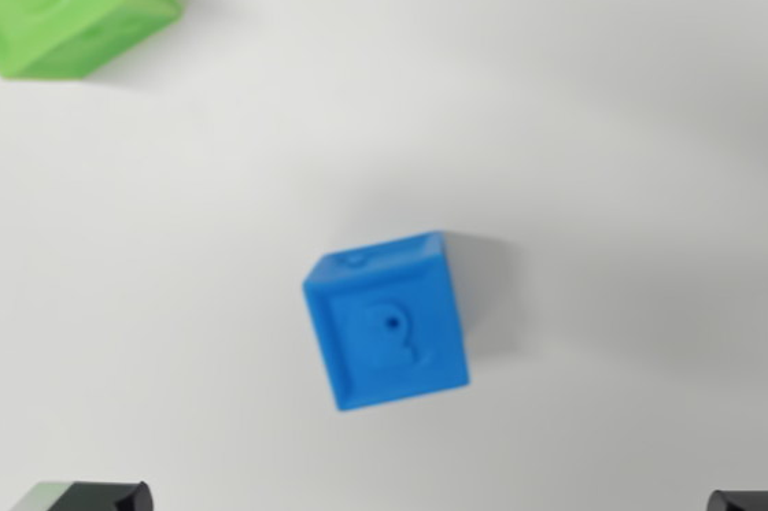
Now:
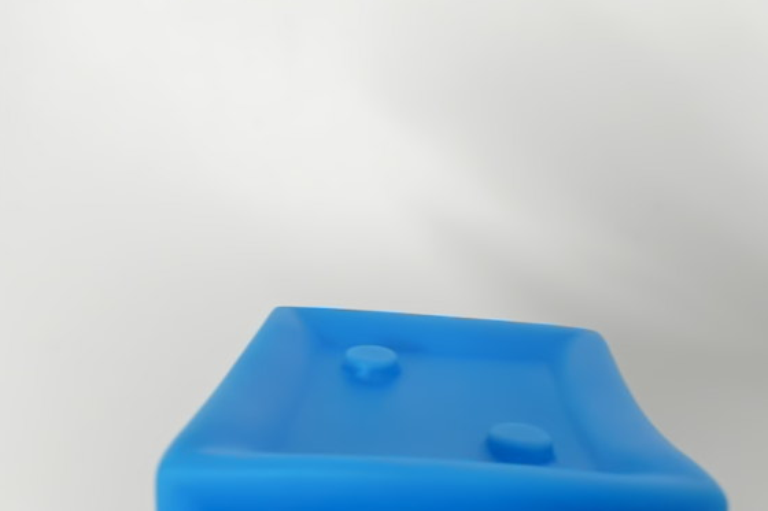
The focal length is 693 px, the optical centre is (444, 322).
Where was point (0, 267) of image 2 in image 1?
[57, 348]
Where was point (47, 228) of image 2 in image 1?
[79, 309]
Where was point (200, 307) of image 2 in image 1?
[204, 332]
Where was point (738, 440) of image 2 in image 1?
[645, 305]
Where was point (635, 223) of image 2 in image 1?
[500, 165]
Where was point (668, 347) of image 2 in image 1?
[562, 250]
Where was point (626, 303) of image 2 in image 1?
[516, 227]
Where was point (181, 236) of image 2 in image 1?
[173, 284]
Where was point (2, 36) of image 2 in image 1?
[3, 183]
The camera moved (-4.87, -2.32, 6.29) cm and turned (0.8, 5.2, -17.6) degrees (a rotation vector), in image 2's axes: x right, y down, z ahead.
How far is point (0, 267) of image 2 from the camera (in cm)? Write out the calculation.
Same point in image 1: (57, 348)
Lens distortion: small
With the camera's turn undone = (57, 348) rotated by (-0.8, -5.2, 17.6) degrees = (-19, 224)
Shift in y = 224 - 267 = -43 px
Pixels from centre = 224 - 322 = -98 px
Depth = (focal length × move down - pixels from centre × move ahead) / shift = (693 × (-2.32) - (-98) × 6.29) / (-43) = (-1607.76 - (-616.42)) / (-43) = -991.34 / (-43) = 23.1 cm
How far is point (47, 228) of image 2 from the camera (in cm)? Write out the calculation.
Same point in image 1: (79, 309)
Lens distortion: small
With the camera's turn undone = (79, 309) rotated by (-0.8, -5.2, 17.6) degrees = (17, 193)
Shift in y = 193 - 228 = -35 px
Pixels from centre = 193 - 322 = -129 px
Depth = (focal length × move down - pixels from centre × move ahead) / shift = (693 × (-2.32) - (-129) × 6.29) / (-35) = (-1607.76 - (-811.41)) / (-35) = -796.35 / (-35) = 22.8 cm
